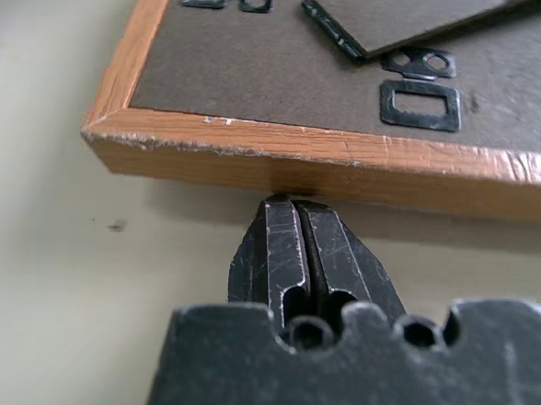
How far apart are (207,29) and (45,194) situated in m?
0.075

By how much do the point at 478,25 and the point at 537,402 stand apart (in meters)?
0.112

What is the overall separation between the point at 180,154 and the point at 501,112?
0.285 ft

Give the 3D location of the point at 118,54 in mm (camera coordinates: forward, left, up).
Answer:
(106, 45, 44)

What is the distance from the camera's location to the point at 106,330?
0.332ft

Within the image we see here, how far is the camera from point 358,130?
3.75 inches

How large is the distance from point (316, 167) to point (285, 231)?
0.022 m

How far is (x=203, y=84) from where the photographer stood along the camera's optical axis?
0.100 meters

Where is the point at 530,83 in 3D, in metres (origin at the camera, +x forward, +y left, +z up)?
(0.104, -0.075, 0.035)

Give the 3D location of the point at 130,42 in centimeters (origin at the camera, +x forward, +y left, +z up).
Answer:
(10.8, 4.2, 4.8)

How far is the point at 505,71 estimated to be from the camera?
106 mm

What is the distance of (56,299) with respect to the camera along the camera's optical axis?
0.104 metres

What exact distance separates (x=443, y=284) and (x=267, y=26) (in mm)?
95

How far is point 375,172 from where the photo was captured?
0.088 metres

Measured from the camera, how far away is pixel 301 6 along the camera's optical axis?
0.115 meters

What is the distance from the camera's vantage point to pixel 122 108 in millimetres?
94

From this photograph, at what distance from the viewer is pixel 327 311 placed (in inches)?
2.50
